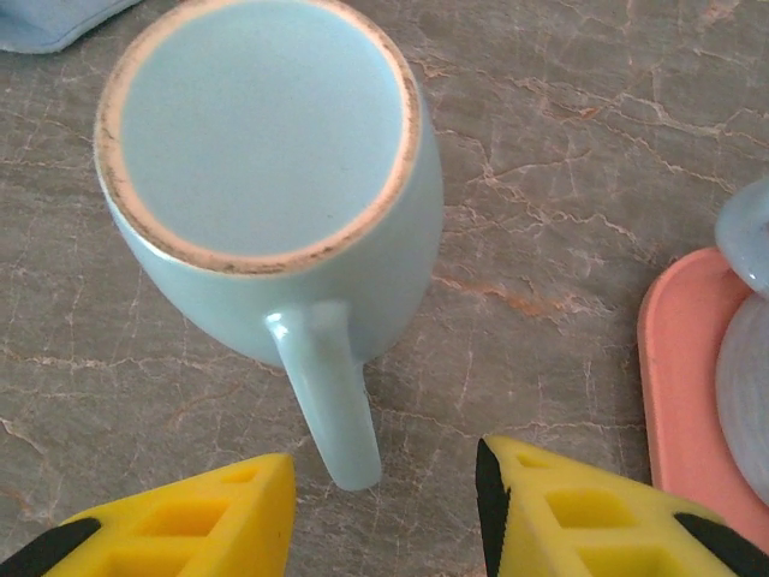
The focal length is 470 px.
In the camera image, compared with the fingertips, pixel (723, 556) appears lower.
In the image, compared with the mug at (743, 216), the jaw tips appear lower.
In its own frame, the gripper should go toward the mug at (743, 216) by 12 centimetres to the right and 3 centimetres up.
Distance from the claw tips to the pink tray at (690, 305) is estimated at 15 centimetres.
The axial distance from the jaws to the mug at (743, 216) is 8 centimetres.
